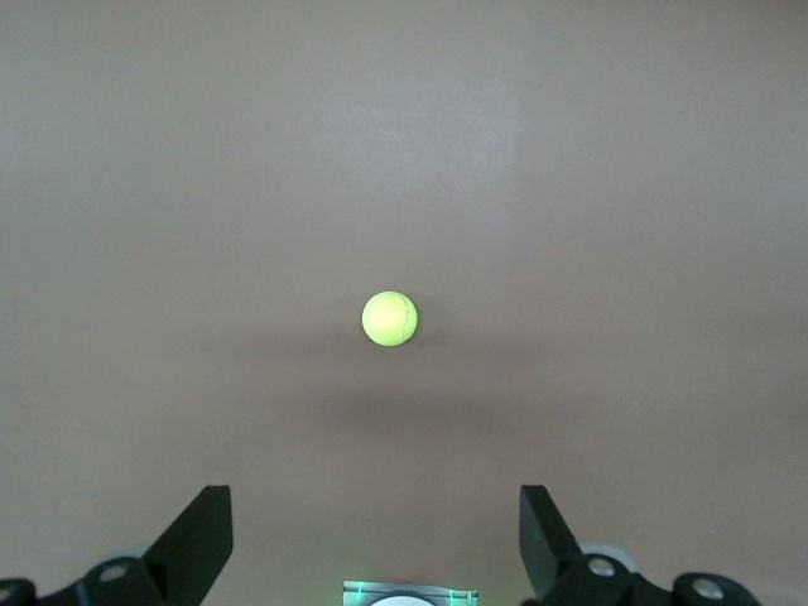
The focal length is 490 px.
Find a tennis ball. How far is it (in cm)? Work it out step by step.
Pixel: (388, 316)
Edges: (362, 318), (417, 318)
Span in the image = 417 - 362 = 55 px
True span ≈ 6.4 cm
Depth = focal length × true span / span in the image = 490 × 6.4 / 55 = 57.0 cm
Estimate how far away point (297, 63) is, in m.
0.58
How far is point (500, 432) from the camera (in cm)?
65.4
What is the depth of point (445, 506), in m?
0.67
